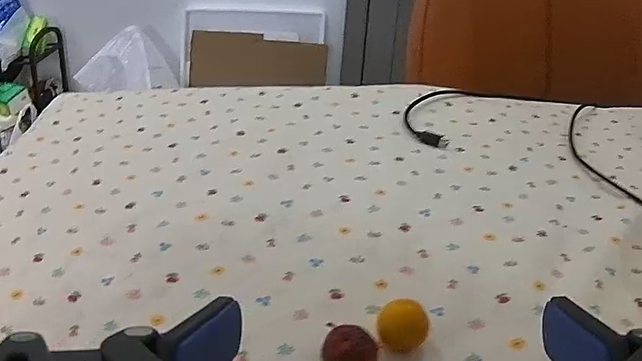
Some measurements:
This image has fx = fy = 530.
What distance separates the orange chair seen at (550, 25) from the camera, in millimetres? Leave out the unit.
674
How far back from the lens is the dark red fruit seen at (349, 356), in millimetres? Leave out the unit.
213
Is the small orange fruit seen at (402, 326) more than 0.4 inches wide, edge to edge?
Yes
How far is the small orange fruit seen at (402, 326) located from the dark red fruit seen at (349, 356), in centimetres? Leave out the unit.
3
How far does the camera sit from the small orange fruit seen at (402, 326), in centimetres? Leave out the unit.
23
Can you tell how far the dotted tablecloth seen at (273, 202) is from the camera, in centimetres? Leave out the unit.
33
